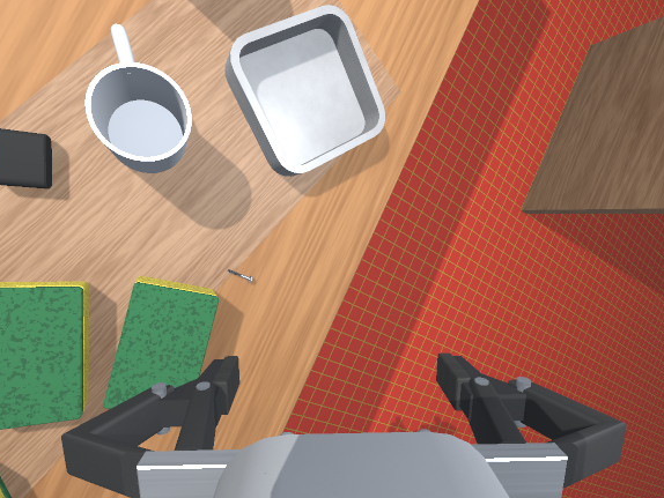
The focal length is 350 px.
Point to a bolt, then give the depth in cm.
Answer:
(241,275), 35.6 cm

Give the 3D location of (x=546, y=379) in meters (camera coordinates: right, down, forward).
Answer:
(1.113, 0.683, 1.835)

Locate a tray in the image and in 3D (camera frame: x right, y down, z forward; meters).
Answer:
[305,89], at (-0.027, -0.166, 0.370)

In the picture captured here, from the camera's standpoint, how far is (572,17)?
1655 mm

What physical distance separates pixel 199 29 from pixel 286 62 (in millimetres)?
84

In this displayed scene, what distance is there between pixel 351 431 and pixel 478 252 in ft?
3.00

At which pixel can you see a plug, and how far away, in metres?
(17, 158), 0.263 metres

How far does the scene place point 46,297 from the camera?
0.27m

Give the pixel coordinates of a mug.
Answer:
[138, 111]

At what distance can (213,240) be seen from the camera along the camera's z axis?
1.136 ft

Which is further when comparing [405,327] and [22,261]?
[405,327]

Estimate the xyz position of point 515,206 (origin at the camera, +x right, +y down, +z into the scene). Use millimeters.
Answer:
(827, -190, 1614)

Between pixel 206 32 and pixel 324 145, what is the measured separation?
150mm

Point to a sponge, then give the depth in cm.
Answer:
(161,337), 29.7 cm

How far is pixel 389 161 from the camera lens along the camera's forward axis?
425 mm

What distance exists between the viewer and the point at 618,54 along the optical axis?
1.57 meters

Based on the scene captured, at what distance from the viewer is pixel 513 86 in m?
1.54

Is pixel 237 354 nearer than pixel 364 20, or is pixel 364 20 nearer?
pixel 237 354

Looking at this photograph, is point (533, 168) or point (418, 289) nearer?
point (418, 289)

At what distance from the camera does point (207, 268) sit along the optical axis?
346 millimetres

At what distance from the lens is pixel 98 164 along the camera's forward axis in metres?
0.30

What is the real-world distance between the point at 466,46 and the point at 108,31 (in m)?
1.46
